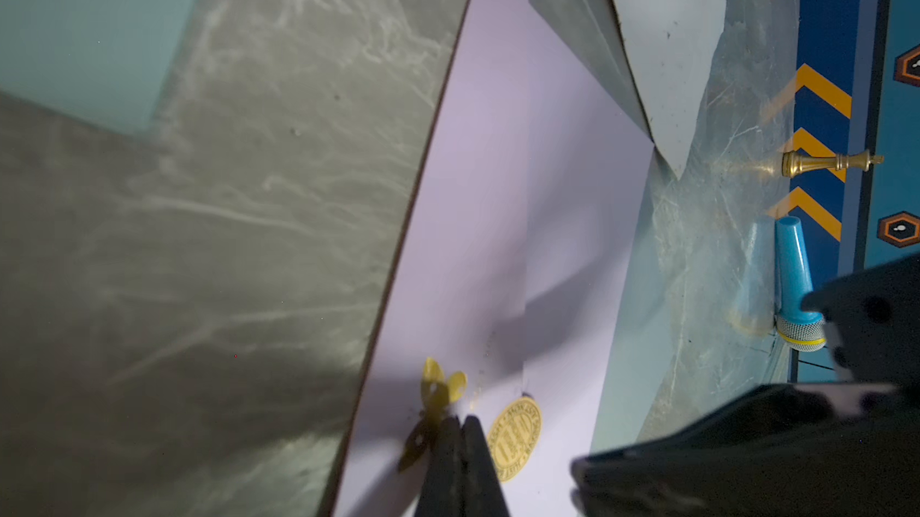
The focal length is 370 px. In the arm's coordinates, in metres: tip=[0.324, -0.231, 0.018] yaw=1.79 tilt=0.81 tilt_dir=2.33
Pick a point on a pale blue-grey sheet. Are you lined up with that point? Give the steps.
Pale blue-grey sheet: pixel (626, 315)
Going straight down, the gripper lands at: (452, 428)
Error right in the picture ≈ 0.104 m
Error up in the picture ≈ 0.007 m
Picture right, in the arm's axes = (cos(yaw), sin(yaw)) = (cos(1.79), sin(1.79)) = (-0.217, 0.976)
Picture up, in the arm's axes = (-sin(yaw), cos(yaw)) = (-0.976, -0.217)
Move = error right * picture right + error up * picture up = 0.104 * (-0.217, 0.976) + 0.007 * (-0.976, -0.217) = (-0.029, 0.100) m
Target = tip + move = (0.324, -0.231) + (-0.029, 0.100) = (0.295, -0.131) m
Length of the move = sqrt((-0.029)^2 + 0.100^2) = 0.104 m
Lined up (within 0.02 m)? 0.104 >= 0.02, so no
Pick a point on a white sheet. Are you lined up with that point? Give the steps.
White sheet: pixel (672, 19)
Going straight down, the gripper lands at: (452, 428)
Error right in the picture ≈ 0.142 m
Error up in the picture ≈ 0.138 m
Picture right, in the arm's axes = (cos(yaw), sin(yaw)) = (cos(1.79), sin(1.79)) = (-0.217, 0.976)
Picture up, in the arm's axes = (-sin(yaw), cos(yaw)) = (-0.976, -0.217)
Move = error right * picture right + error up * picture up = 0.142 * (-0.217, 0.976) + 0.138 * (-0.976, -0.217) = (-0.166, 0.109) m
Target = tip + move = (0.324, -0.231) + (-0.166, 0.109) = (0.158, -0.122) m
Length of the move = sqrt((-0.166)^2 + 0.109^2) = 0.199 m
Lined up (within 0.02 m)? 0.199 >= 0.02, so no
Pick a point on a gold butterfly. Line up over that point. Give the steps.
Gold butterfly: pixel (437, 388)
Going straight down, the gripper lands at: (452, 428)
Error right in the picture ≈ -0.005 m
Error up in the picture ≈ 0.012 m
Picture right, in the arm's axes = (cos(yaw), sin(yaw)) = (cos(1.79), sin(1.79)) = (-0.217, 0.976)
Picture up, in the arm's axes = (-sin(yaw), cos(yaw)) = (-0.976, -0.217)
Move = error right * picture right + error up * picture up = -0.005 * (-0.217, 0.976) + 0.012 * (-0.976, -0.217) = (-0.011, -0.007) m
Target = tip + move = (0.324, -0.231) + (-0.011, -0.007) = (0.313, -0.238) m
Length of the move = sqrt((-0.011)^2 + (-0.007)^2) = 0.013 m
Lined up to begin with (within 0.02 m)? 0.013 < 0.02, so yes
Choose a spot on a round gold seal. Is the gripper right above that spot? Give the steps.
Round gold seal: pixel (513, 440)
Going straight down, the gripper lands at: (452, 428)
Error right in the picture ≈ 0.026 m
Error up in the picture ≈ -0.016 m
Picture right, in the arm's axes = (cos(yaw), sin(yaw)) = (cos(1.79), sin(1.79)) = (-0.217, 0.976)
Picture up, in the arm's axes = (-sin(yaw), cos(yaw)) = (-0.976, -0.217)
Move = error right * picture right + error up * picture up = 0.026 * (-0.217, 0.976) + (-0.016) * (-0.976, -0.217) = (0.010, 0.029) m
Target = tip + move = (0.324, -0.231) + (0.010, 0.029) = (0.334, -0.202) m
Length of the move = sqrt(0.010^2 + 0.029^2) = 0.031 m
Lined up (within 0.02 m)? 0.031 >= 0.02, so no
